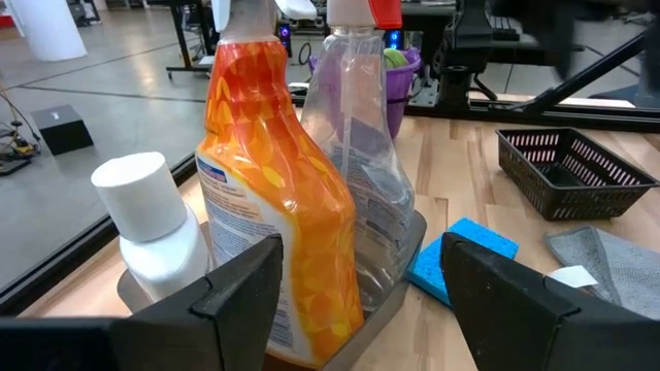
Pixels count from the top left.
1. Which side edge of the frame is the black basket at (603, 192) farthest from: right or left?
left
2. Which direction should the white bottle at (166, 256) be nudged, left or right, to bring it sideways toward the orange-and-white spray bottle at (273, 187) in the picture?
right
